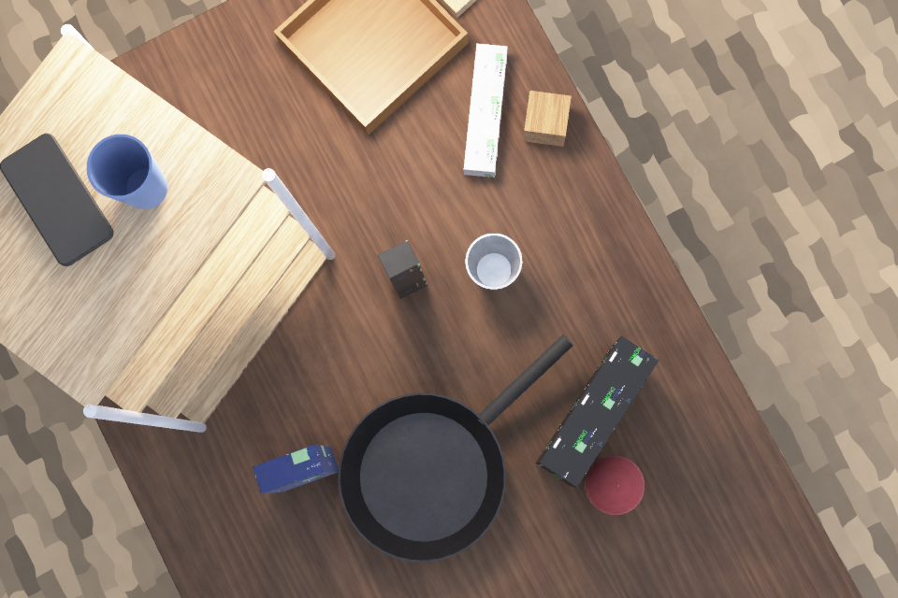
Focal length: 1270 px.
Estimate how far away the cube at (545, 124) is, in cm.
185.4
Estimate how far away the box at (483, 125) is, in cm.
193.9
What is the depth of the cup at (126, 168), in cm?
137.6
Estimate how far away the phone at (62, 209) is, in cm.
144.4
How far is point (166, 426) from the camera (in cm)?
166.5
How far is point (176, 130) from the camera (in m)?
1.400
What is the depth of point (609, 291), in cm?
188.2
